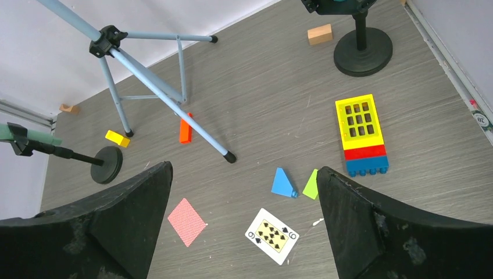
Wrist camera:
Operator: If this photo were rotated 90 degrees clockwise, would the face-up card at (269, 233) be above or below the black hub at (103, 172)?
Robot: Below.
Operator: Scanning the image like a line of English text, which would you come to first, the face-up card at (269, 233) or the black hub?
Robot: The black hub.
Operator: If a sonar at the camera pinged, whose echo would come back first, the face-up card at (269, 233) or the black hub?
Robot: The face-up card.
Operator: When handing tools across in bottom-to-top image order, which of the face-up card at (269, 233) or the black hub passes over first?
Robot: The face-up card.
Operator: If a ripple spread out evenly in all directions from the camera, which object would it pass second, the face-up card at (269, 233) or the black hub?
Robot: The black hub.
